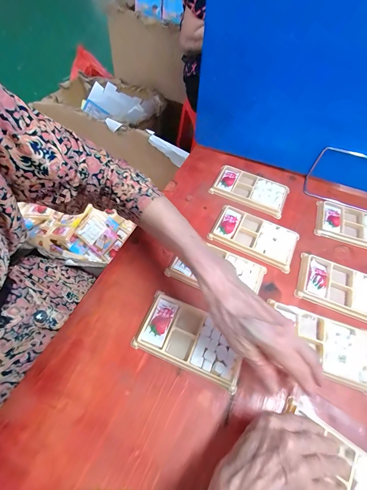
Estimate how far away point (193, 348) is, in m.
0.311
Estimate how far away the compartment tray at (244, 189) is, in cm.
45.9
